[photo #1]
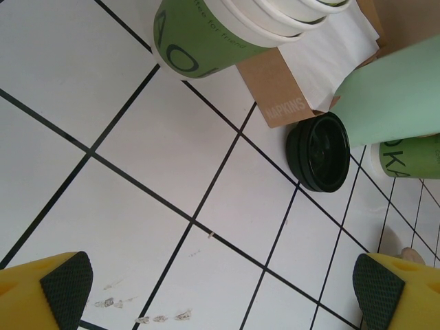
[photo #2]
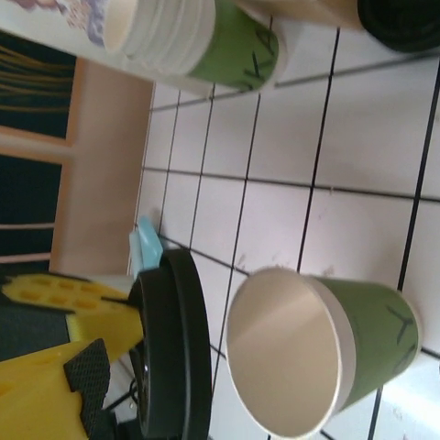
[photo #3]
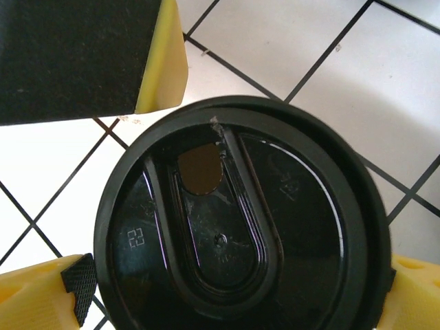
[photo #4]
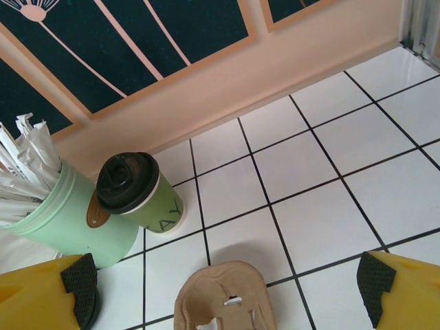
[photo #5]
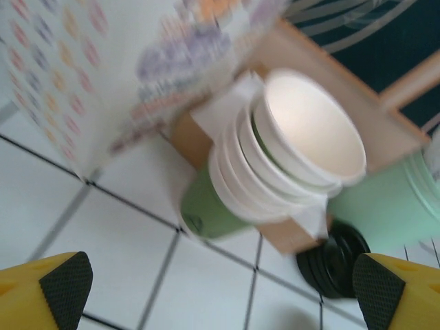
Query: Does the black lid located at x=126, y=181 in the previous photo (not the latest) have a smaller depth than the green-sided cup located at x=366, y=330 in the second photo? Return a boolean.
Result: False
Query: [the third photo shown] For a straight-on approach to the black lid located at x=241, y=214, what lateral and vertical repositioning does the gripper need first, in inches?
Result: 0.2 right, then 1.0 up
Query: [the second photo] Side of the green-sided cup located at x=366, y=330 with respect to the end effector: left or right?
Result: right
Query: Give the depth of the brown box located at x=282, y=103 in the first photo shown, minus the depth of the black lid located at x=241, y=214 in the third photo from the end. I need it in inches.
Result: 7.4
